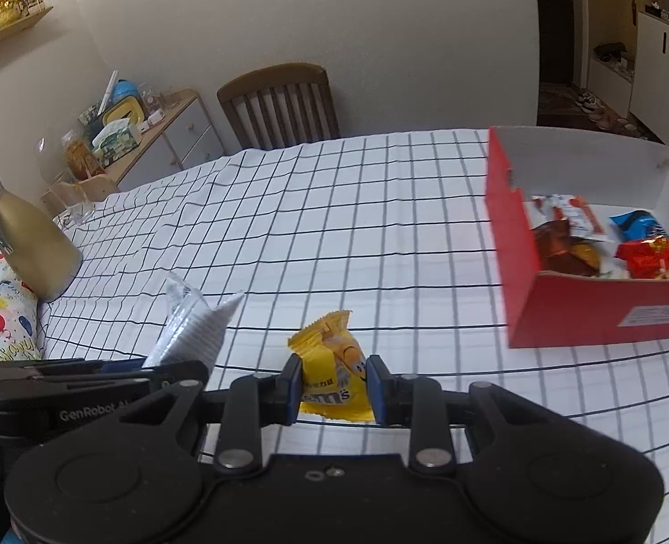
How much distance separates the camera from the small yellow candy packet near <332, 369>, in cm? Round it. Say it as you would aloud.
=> Thirteen centimetres.
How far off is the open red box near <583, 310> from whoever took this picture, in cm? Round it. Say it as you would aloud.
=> Twenty centimetres.
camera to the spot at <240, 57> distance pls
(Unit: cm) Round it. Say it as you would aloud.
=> Ninety-eight centimetres.
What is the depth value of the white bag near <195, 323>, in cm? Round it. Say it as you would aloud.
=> Seventeen centimetres.
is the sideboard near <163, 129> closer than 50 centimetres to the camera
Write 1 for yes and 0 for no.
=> 0
